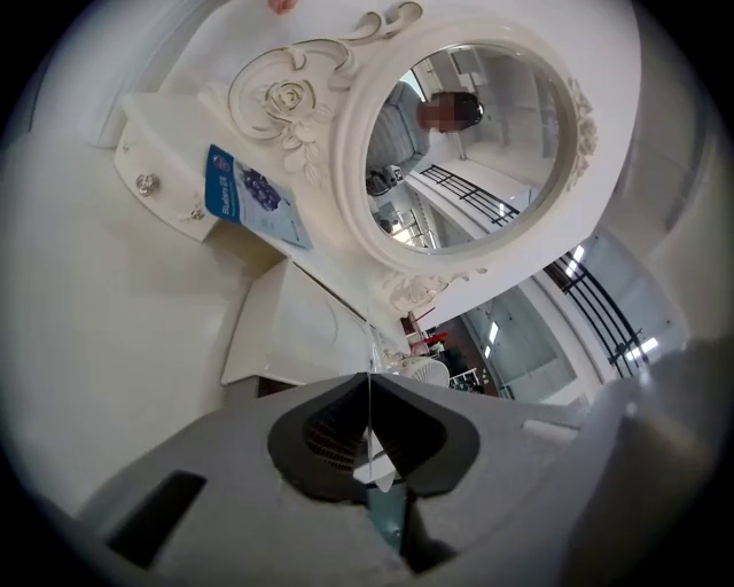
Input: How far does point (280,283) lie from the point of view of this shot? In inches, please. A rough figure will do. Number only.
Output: 7
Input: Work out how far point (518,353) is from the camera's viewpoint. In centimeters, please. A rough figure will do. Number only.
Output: 313
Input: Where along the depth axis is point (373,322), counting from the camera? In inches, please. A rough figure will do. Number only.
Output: 14
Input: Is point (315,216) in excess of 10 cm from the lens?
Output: Yep
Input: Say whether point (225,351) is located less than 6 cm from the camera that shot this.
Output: Nope
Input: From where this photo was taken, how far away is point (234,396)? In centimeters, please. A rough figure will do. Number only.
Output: 12
